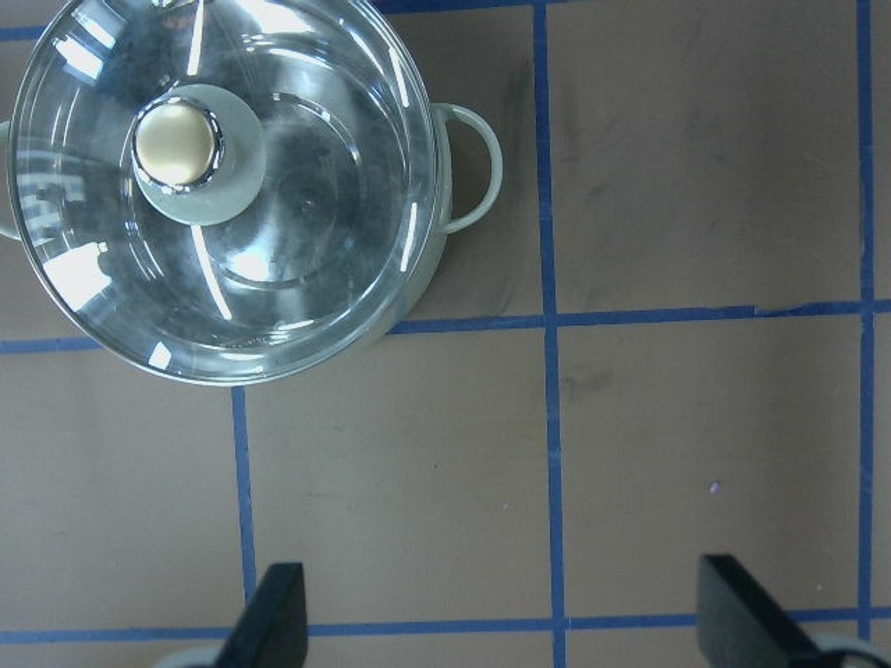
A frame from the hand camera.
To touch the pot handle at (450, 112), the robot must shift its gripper 1.2 cm left, 16.3 cm up and 21.4 cm forward.
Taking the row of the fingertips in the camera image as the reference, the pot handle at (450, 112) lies above it.
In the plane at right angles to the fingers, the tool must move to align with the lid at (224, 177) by 11.8 cm left and 11.9 cm up.
